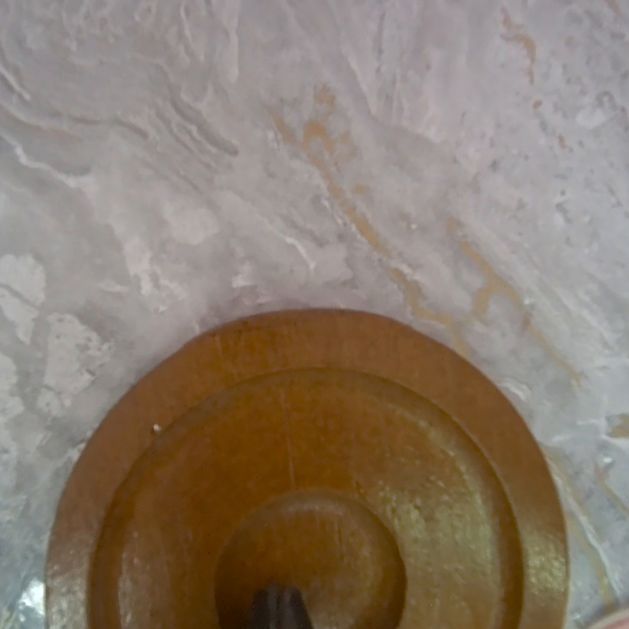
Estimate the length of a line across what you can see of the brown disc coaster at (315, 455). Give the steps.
Real size: about 11.1 cm
Edges: (52, 534), (564, 534)
Size in the image = 564 - 52 = 512 px
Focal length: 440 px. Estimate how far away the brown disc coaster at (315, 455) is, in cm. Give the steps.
Distance from the camera = focal length * real size / size in the image = 440 * 11.1 / 512 = 9.5 cm
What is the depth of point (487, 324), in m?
0.100
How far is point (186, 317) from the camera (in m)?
0.096
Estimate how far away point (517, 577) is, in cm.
9.8
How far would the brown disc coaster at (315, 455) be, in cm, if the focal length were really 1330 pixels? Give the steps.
Distance from the camera = focal length * real size / size in the image = 1330 * 11.1 / 512 = 28.8 cm
